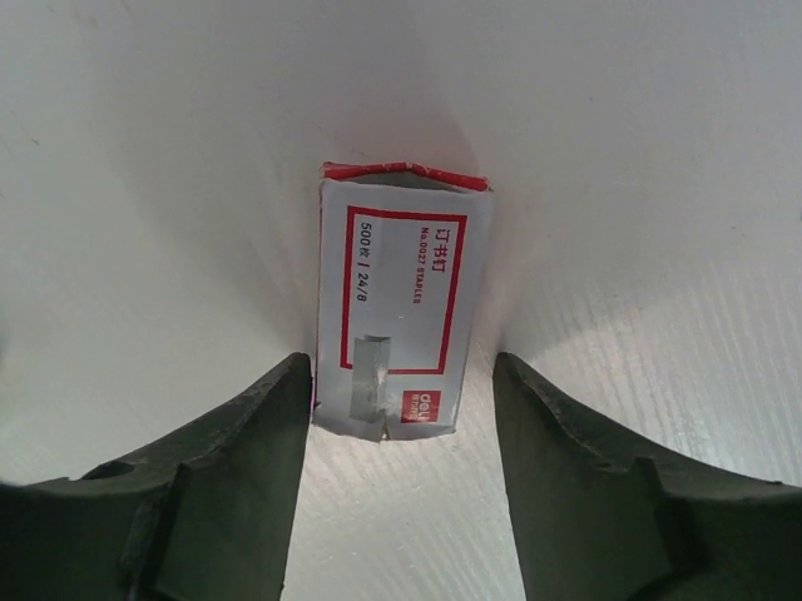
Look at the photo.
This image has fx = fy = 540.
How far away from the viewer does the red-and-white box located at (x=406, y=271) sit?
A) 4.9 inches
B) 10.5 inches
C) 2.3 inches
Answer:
A
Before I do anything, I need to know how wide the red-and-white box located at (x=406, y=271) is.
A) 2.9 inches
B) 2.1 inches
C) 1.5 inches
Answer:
C
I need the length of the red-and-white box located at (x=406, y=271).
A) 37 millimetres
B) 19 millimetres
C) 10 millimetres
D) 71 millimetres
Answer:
D
